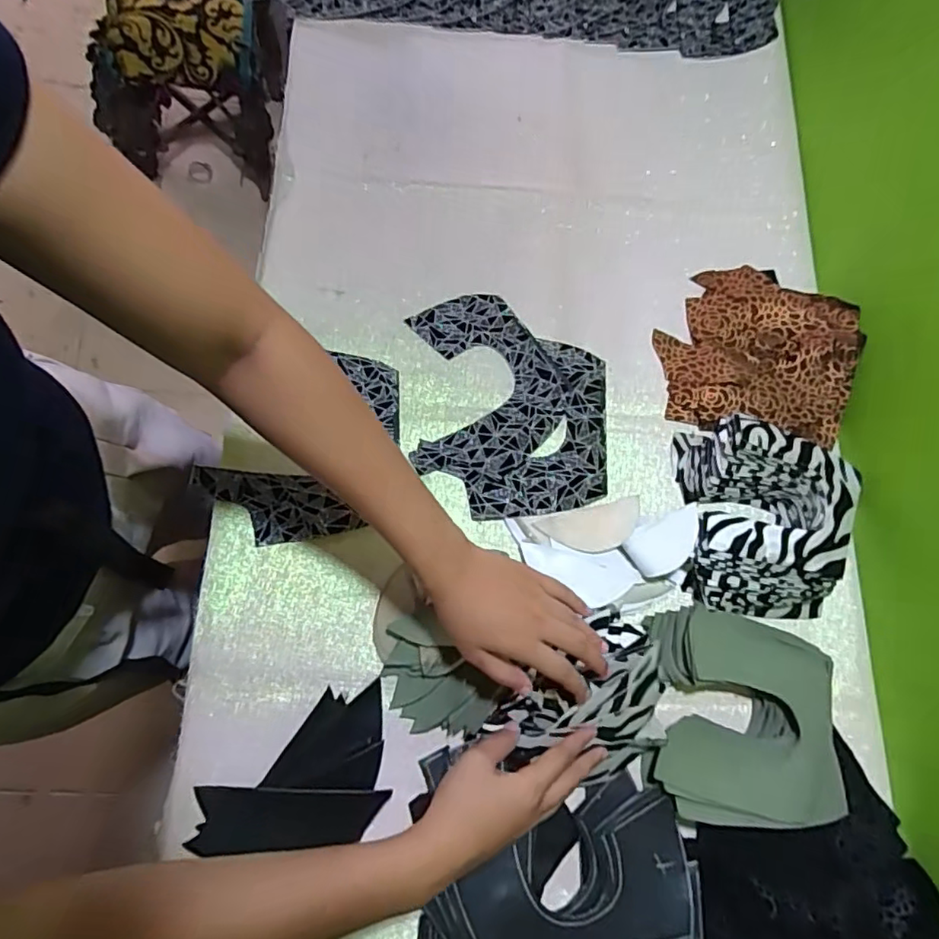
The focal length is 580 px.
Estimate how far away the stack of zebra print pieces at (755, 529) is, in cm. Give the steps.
Endpoints: (760, 420), (760, 618)
True span ≈ 18.5 cm
Apparent span = 618 - 420 = 198 px
Depth = focal length * true span / apparent span = 580 * 18.5 / 198 = 54.2 cm
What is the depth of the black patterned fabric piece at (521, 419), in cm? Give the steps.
Endpoints: (492, 295), (492, 520)
True span ≈ 22.3 cm
Apparent span = 520 - 295 = 225 px
Depth = focal length * true span / apparent span = 580 * 22.3 / 225 = 57.5 cm
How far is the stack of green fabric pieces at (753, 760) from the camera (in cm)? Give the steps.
Endpoints: (745, 618), (745, 827)
True span ≈ 17.7 cm
Apparent span = 827 - 618 = 209 px
Depth = focal length * true span / apparent span = 580 * 17.7 / 209 = 49.1 cm
